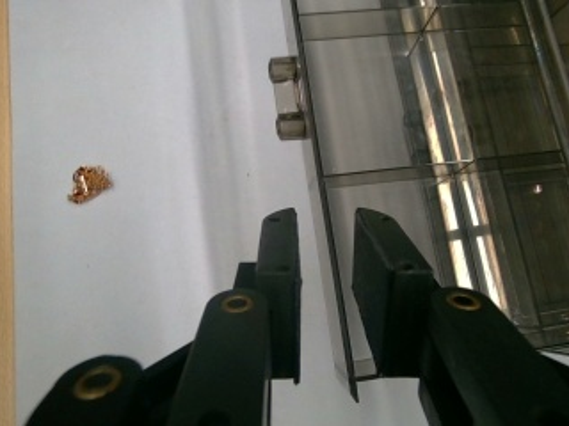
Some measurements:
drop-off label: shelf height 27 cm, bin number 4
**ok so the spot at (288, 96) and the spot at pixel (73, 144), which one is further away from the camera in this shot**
spot at pixel (73, 144)

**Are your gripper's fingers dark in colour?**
Yes, they are.

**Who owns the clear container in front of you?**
I can't tell who owns it from the photo.

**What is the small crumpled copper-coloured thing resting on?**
It is resting on the white surface.

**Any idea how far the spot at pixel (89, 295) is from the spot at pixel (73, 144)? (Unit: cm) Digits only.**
8.5

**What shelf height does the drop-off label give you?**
27 cm

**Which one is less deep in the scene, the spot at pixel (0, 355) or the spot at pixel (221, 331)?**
spot at pixel (221, 331)

